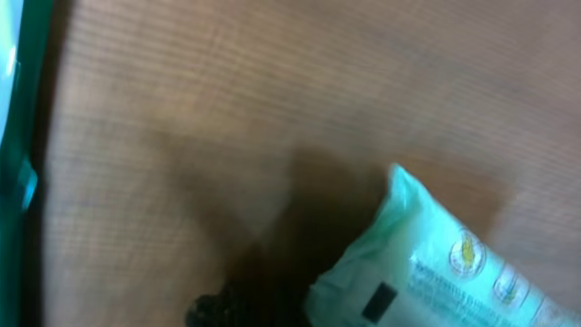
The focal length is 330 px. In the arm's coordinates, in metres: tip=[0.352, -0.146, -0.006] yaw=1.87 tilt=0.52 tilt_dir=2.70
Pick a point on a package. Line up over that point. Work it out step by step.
Package: pixel (421, 300)
Spot straight below the gripper: (246, 286)
Gap right in the image ≈ 0.043 m
Gap up in the image ≈ 0.000 m
Image right, in the arm's axes = (cos(yaw), sin(yaw)) = (cos(1.87), sin(1.87)) = (-0.295, 0.956)
Image up, in the arm's axes = (-sin(yaw), cos(yaw)) = (-0.956, -0.295)
Move = gap right * image right + gap up * image up = 0.043 * (-0.295, 0.956) + 0.000 * (-0.956, -0.295) = (-0.013, 0.041) m
New position = tip + move = (0.352, -0.146) + (-0.013, 0.041) = (0.339, -0.105) m
Distance to move = sqrt((-0.013)^2 + 0.041^2) = 0.043 m
Lined up to begin with (within 0.02 m)? 0.043 >= 0.02, so no
